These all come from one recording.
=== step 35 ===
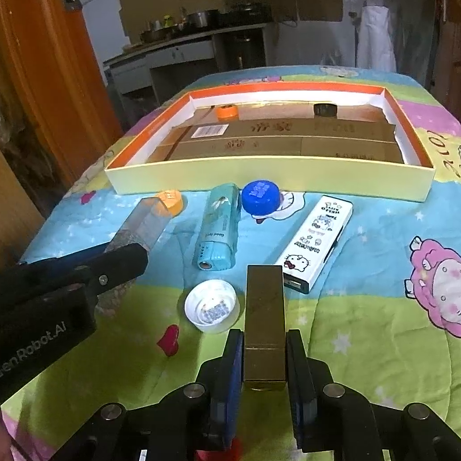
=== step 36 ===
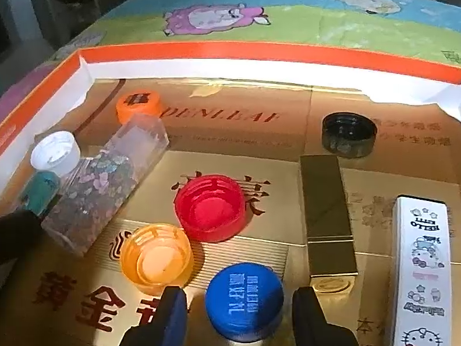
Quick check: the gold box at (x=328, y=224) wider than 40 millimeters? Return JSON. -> {"estimate": false}
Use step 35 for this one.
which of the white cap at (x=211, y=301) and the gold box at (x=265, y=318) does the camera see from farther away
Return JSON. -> {"estimate": "white cap"}
